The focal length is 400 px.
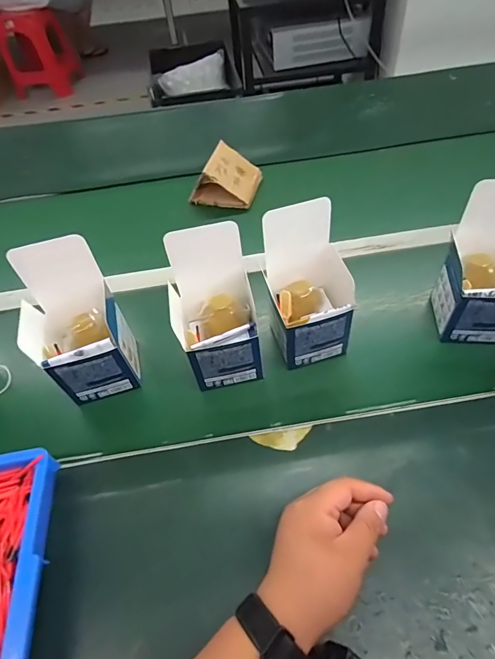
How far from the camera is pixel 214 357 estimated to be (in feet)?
1.460

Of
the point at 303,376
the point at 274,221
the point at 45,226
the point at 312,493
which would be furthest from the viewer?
the point at 45,226

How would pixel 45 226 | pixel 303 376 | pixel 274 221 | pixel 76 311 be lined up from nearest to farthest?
pixel 274 221 < pixel 76 311 < pixel 303 376 < pixel 45 226

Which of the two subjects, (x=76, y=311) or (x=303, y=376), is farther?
(x=303, y=376)

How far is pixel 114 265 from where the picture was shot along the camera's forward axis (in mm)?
856

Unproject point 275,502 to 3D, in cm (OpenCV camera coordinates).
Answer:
(3.0, 17.9, 42.0)

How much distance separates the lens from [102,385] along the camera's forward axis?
0.482 m

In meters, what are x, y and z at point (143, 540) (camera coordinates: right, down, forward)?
(-0.108, 0.219, 0.425)

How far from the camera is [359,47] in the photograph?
1.661 metres

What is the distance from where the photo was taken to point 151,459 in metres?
0.459

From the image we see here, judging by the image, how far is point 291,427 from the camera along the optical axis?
0.459 metres

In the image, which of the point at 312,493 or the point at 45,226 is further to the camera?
the point at 45,226

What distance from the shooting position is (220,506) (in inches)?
17.09

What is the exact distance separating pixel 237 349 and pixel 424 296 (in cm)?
28.9

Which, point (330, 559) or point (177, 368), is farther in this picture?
point (177, 368)

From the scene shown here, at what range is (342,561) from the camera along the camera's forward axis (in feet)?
1.029

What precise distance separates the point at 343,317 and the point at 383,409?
0.118 meters

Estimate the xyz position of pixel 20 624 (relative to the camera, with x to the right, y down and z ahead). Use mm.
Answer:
(-182, 235, 333)

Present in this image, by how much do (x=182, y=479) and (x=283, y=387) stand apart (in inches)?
6.42

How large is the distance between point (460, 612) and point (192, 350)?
1.110ft

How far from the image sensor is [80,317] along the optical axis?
46.5cm

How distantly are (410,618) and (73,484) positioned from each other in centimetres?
35.3

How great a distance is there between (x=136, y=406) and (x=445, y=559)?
37.2cm
